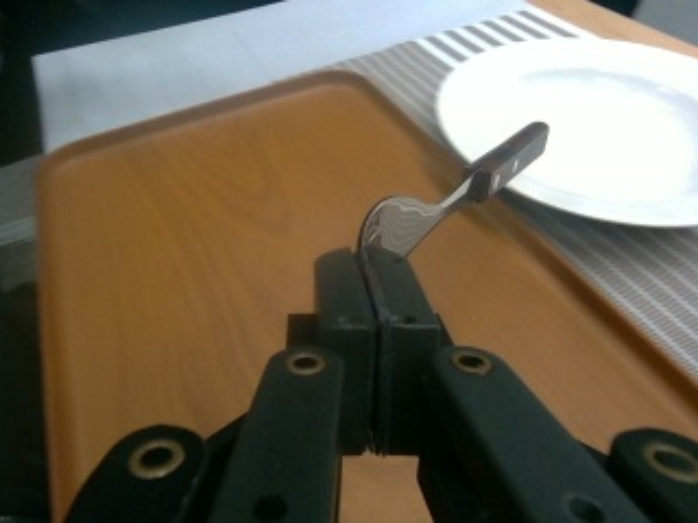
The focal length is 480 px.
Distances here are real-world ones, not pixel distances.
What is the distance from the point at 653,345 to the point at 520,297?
61 mm

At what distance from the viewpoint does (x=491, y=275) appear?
0.265 m

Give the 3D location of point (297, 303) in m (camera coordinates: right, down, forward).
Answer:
(-0.028, 0.023, 0.254)

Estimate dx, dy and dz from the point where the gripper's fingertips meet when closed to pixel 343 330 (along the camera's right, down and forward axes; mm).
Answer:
(-2, 5, -33)

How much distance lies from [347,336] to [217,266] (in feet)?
0.681

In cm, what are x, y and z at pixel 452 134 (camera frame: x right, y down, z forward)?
(6.5, -8.2, 30.8)

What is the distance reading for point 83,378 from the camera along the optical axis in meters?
0.226

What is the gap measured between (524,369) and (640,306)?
0.079 meters

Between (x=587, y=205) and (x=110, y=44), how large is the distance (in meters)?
0.473

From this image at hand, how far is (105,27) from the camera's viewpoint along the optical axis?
0.483 meters

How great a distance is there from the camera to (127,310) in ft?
0.829

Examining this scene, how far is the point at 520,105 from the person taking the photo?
358mm

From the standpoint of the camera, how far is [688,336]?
0.798 ft

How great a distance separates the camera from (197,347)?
0.237 m

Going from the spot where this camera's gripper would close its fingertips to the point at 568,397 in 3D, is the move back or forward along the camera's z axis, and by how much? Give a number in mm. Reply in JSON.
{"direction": "forward", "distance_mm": 106}

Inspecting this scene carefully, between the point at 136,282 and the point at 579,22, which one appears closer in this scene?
the point at 136,282

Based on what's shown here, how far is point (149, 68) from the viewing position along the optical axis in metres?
0.439

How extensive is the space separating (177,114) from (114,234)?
0.124 m

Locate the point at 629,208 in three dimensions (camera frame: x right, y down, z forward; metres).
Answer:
(0.152, -0.029, 0.268)

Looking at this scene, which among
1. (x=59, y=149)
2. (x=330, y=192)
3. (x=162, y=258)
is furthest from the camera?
(x=59, y=149)

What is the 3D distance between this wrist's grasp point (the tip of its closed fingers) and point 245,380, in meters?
0.133

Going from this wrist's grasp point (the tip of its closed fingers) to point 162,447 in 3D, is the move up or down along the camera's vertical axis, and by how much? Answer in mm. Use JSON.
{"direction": "down", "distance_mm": 17}

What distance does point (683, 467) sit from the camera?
0.058m

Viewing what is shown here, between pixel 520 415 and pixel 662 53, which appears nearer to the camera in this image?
pixel 520 415

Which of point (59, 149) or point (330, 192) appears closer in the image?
point (330, 192)

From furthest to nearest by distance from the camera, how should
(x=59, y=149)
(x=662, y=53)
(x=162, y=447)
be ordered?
(x=662, y=53), (x=59, y=149), (x=162, y=447)

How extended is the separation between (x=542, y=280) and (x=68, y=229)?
0.948 ft
